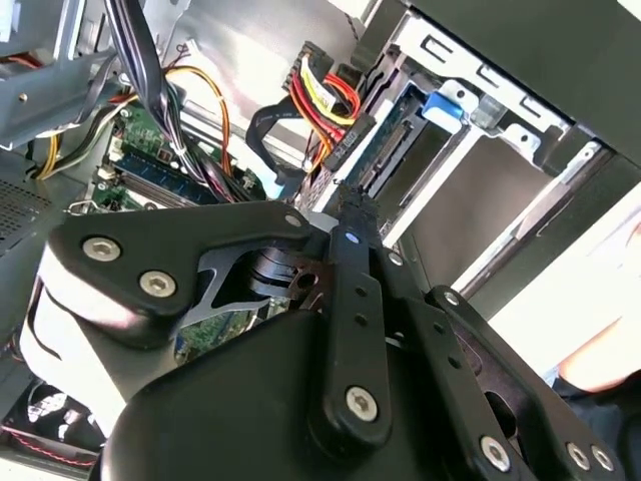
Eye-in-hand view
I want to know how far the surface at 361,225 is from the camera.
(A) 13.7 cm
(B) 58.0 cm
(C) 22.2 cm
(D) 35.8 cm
(A)
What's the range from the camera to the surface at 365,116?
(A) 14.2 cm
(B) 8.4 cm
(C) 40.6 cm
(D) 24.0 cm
(A)
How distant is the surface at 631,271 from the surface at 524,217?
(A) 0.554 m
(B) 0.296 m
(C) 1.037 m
(B)
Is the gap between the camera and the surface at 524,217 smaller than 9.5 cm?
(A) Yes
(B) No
(B)
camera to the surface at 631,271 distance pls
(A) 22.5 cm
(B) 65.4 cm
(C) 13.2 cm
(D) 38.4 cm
(D)
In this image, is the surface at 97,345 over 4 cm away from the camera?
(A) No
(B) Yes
(B)
